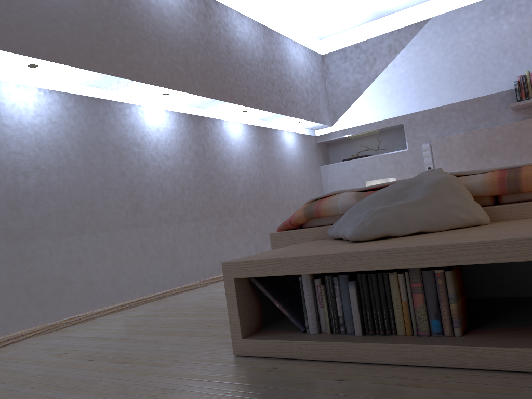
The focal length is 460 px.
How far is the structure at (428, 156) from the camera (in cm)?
468.6
